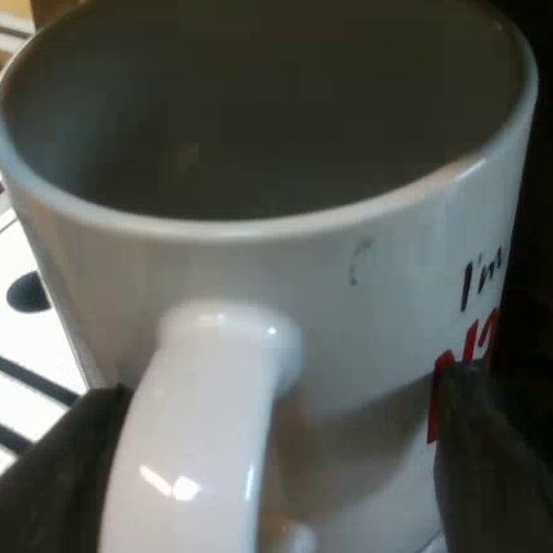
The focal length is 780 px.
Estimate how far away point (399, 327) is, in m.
0.114
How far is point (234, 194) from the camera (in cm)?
18.8
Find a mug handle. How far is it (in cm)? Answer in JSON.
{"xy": [187, 463], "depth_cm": 8.7}
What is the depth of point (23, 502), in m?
0.087
